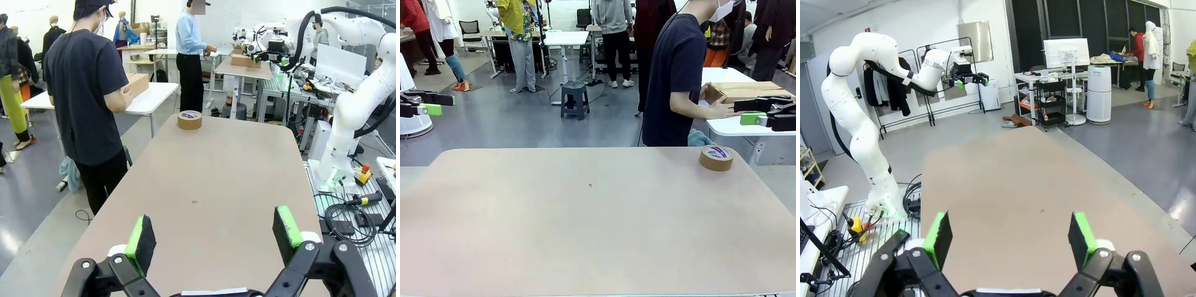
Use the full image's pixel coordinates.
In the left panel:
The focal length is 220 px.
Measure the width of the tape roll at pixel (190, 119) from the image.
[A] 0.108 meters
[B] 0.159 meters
A
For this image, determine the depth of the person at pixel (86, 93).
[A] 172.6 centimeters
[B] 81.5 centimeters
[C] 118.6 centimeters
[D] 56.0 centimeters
B
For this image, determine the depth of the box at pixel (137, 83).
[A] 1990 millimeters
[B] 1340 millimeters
B
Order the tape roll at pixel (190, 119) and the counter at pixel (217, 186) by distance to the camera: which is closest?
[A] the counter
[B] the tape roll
A
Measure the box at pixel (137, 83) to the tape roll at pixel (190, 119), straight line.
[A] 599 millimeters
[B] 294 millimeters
A
